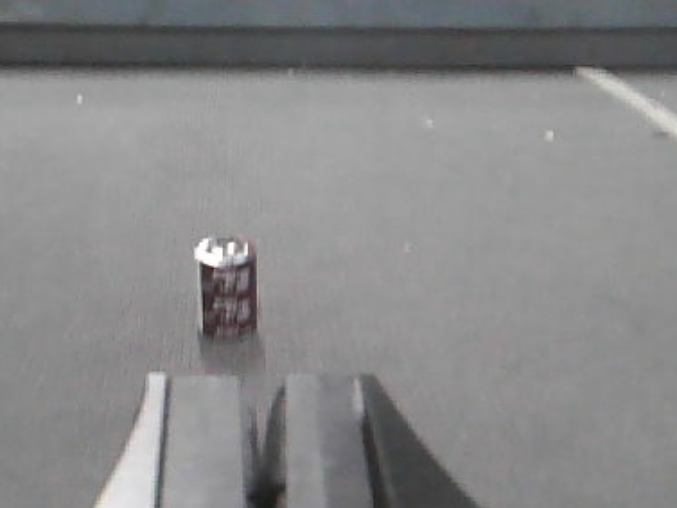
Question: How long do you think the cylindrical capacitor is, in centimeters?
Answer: 5.0 centimetres

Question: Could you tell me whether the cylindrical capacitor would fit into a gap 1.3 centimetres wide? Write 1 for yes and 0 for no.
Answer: 0

